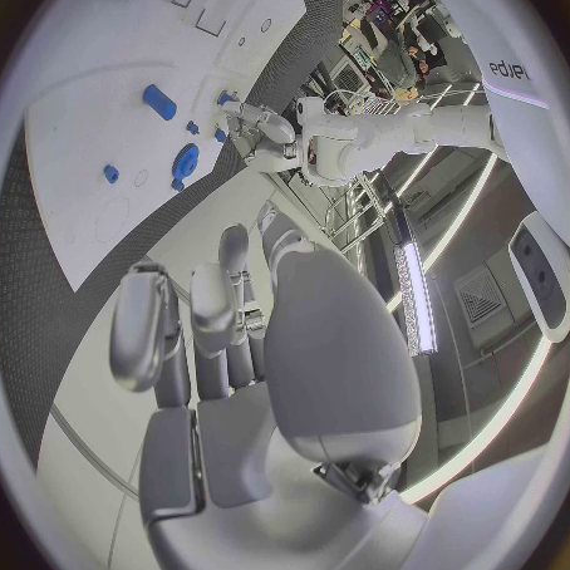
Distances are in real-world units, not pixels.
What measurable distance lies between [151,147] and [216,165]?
288 millimetres

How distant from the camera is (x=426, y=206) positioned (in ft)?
7.744

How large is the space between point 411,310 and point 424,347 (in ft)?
0.387

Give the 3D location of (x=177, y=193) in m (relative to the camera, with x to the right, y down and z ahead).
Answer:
(-0.239, -0.162, 0.313)

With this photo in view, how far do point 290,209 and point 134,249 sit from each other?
114.2 centimetres

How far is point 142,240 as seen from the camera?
0.283 m

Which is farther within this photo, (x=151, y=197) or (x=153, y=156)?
(x=151, y=197)

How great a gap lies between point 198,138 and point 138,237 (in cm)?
19.8

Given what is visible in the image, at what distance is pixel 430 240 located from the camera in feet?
7.077

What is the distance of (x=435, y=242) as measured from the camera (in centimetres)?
206.8

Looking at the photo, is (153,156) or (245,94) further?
(245,94)

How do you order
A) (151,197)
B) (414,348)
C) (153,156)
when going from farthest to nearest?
1. (414,348)
2. (151,197)
3. (153,156)

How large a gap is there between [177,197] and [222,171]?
226mm

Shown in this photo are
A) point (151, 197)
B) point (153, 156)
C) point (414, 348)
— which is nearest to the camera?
point (153, 156)

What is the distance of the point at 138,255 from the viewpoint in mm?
300

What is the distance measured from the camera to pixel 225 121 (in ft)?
0.910

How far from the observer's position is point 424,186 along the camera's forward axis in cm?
237.7

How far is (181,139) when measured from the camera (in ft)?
0.675

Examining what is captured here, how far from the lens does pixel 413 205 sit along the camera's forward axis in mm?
2584

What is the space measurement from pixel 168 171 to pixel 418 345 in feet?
2.576

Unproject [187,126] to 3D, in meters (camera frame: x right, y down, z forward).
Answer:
(-0.152, -0.199, 0.194)

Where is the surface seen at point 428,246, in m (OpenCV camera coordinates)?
(2.338, -0.485, 2.153)
